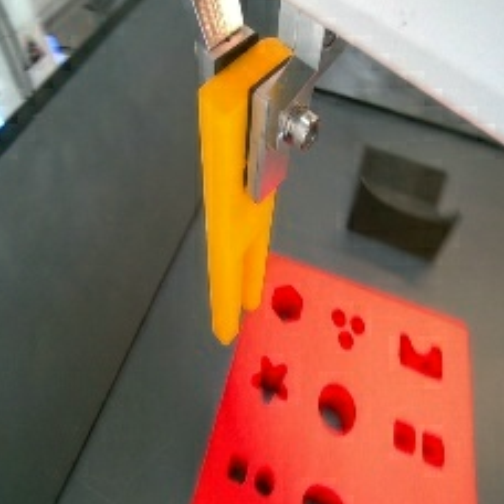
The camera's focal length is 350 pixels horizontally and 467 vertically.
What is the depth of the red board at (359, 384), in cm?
34.9
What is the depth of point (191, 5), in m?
0.11
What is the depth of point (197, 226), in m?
0.51
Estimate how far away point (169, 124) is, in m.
0.50
